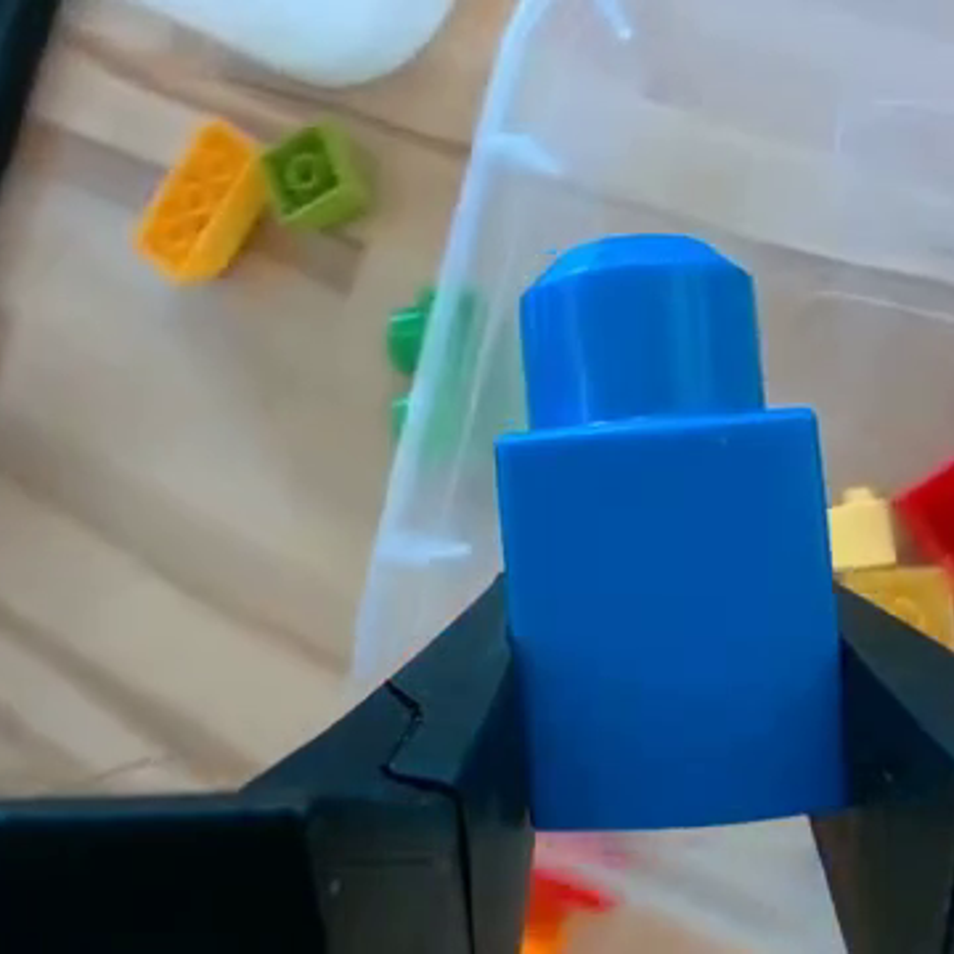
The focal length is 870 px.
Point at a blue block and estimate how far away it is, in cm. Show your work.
Pixel: (661, 478)
Endpoints: (636, 239), (693, 825)
Span in the image = sqrt((693 - 636)^2 + (825 - 239)^2) = 589 px
True span: about 5.8 cm
Depth = focal length * true span / span in the image = 870 * 5.8 / 589 = 8.6 cm
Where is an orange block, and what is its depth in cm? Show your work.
Pixel: (213, 194)
Endpoints: (161, 274), (251, 139)
Span in the image = sqrt((251 - 161)^2 + (274 - 139)^2) = 162 px
True span: about 6.7 cm
Depth = focal length * true span / span in the image = 870 * 6.7 / 162 = 36.0 cm
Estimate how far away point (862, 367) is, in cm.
29.7
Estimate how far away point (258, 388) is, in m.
0.369
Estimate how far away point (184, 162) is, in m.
0.353
